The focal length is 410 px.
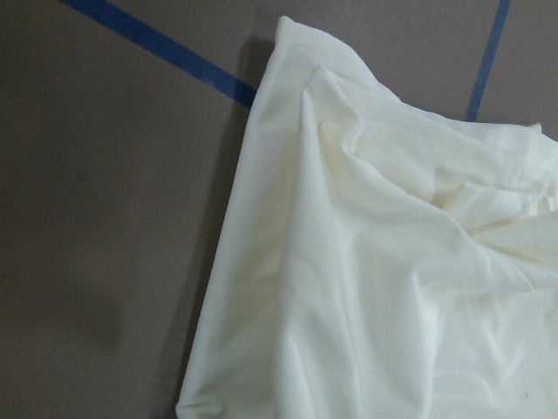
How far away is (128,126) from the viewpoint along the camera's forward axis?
0.173 m

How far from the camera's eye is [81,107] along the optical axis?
0.539 ft

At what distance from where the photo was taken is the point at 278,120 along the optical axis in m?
0.196

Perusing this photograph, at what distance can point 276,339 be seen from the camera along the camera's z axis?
190 mm

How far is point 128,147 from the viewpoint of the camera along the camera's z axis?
173mm

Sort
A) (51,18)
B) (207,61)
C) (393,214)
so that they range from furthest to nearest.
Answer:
1. (393,214)
2. (207,61)
3. (51,18)

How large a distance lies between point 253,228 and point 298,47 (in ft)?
0.294

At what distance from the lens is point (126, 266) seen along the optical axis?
6.85 inches

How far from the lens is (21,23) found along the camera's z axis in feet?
0.504

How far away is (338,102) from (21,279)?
0.524ft

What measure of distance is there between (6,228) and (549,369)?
36.0cm

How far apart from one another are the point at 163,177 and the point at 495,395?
0.861 ft

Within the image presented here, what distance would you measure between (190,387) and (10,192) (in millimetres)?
111

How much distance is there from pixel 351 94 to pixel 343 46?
0.98 inches

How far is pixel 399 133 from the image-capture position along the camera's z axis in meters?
0.225

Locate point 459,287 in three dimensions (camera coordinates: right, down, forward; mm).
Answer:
(109, 46, 245)

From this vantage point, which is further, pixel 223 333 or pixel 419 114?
pixel 419 114

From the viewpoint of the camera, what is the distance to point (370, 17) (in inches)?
8.98

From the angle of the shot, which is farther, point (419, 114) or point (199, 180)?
point (419, 114)

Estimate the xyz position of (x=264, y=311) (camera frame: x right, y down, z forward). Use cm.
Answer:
(-0.7, 4.8, 19.7)

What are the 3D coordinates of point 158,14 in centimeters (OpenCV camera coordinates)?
(-5.3, -8.6, 17.6)

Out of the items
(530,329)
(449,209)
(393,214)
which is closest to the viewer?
(393,214)
